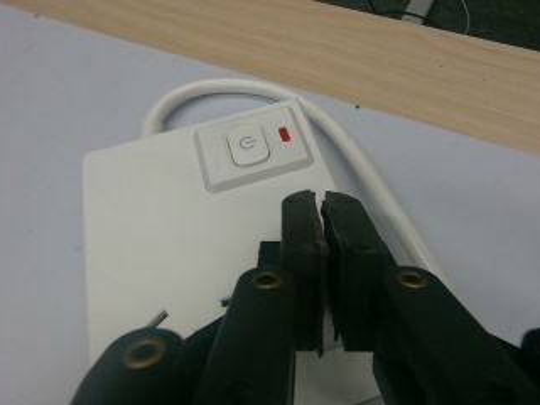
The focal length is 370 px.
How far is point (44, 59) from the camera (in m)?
0.20
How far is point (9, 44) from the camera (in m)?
0.21
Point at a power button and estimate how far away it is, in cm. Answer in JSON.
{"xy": [248, 147], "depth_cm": 13.0}
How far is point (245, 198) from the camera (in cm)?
12.3
